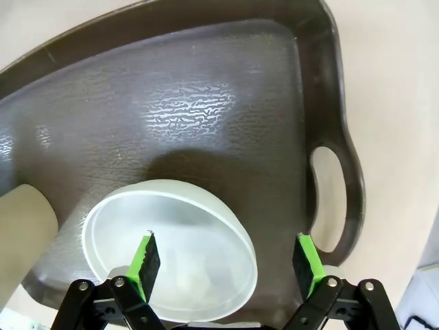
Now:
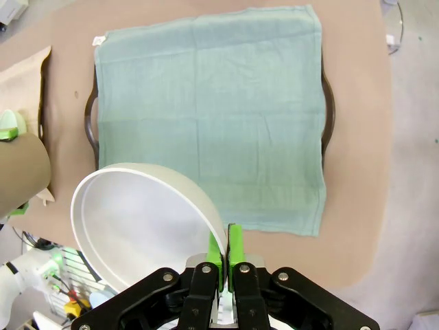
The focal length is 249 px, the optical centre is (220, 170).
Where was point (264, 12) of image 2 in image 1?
out of view
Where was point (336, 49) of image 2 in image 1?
[366, 50]
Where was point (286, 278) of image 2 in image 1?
on the gripper
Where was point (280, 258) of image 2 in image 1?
out of view
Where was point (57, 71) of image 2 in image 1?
out of view
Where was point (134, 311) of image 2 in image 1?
on the gripper
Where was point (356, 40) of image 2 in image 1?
[404, 25]
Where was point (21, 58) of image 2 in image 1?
out of view
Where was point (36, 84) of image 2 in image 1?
out of view
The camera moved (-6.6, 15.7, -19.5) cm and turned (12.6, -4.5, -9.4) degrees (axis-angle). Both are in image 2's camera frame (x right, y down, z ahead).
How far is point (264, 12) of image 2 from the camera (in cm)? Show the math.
Match in image 1: out of view, so can't triangulate
Depth by eye ≈ 33.7 cm
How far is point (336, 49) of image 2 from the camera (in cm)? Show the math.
Match in image 1: (366, 50)
Lens distortion: too large to triangulate
Depth by eye ≈ 33.1 cm
